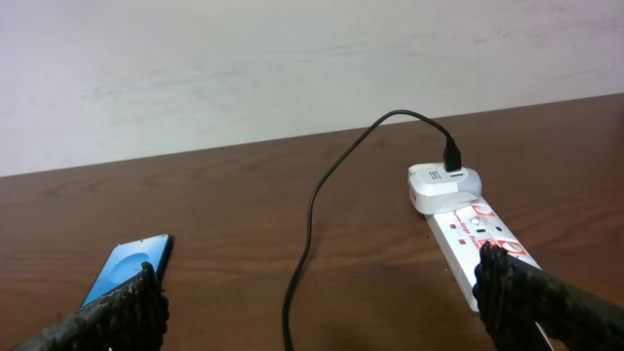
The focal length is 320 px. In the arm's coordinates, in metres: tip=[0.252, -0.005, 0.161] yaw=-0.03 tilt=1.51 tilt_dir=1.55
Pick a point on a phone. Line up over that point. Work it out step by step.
Phone: at (150, 249)
Where the gripper would land: below the image
Offset right in the image ~ -0.216 m
Offset up in the image ~ 0.226 m
Image right, in the arm's axes = (cos(yaw), sin(yaw)) = (cos(-0.03), sin(-0.03)) = (1.000, -0.030)
Image up, in the arm's axes = (-sin(yaw), cos(yaw)) = (0.030, 1.000)
Move = offset right * image right + offset up * image up = -0.216 * (1.000, -0.030) + 0.226 * (0.030, 1.000) = (-0.209, 0.232) m
New position = tip + move = (0.252, -0.005) + (-0.209, 0.232) = (0.043, 0.227) m
Length of the move = sqrt((-0.209)**2 + 0.232**2) = 0.312 m
Lined up before the move (within 0.02 m)? 0.312 >= 0.02, so no
